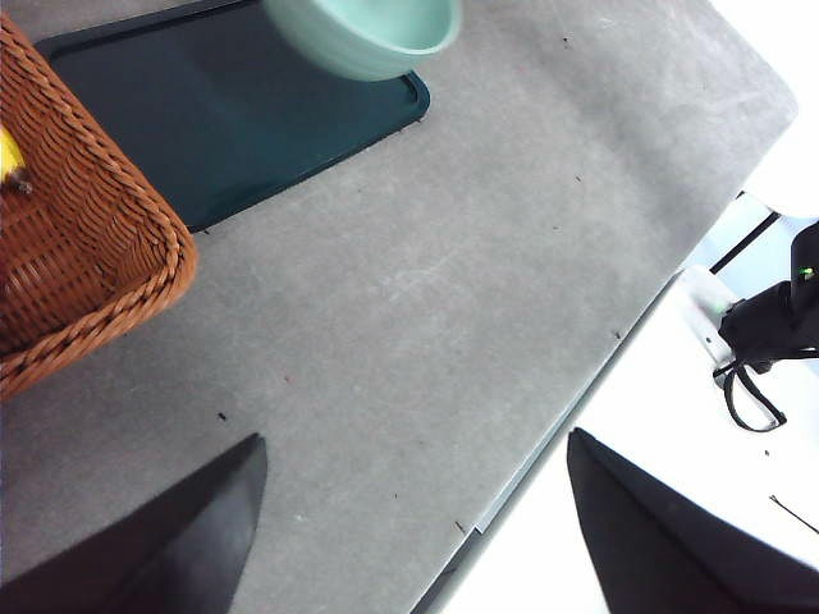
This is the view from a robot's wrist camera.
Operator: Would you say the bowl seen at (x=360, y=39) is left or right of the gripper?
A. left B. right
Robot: A.
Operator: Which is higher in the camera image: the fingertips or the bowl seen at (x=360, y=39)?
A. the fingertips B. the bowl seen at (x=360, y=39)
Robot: B.
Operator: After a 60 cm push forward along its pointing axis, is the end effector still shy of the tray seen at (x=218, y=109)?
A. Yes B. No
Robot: B.
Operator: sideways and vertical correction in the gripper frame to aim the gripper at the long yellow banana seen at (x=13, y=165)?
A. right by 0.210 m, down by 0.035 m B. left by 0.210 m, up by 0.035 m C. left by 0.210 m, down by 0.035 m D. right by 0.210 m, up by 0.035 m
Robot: B.
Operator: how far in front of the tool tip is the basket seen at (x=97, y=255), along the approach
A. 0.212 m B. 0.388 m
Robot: A.
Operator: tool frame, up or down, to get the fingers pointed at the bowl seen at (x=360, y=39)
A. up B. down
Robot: A.
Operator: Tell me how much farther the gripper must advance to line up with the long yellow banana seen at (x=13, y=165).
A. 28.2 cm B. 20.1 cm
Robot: B.
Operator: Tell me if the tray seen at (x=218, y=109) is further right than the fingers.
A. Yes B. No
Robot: B.
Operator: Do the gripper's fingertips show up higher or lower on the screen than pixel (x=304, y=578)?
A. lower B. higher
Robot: B.
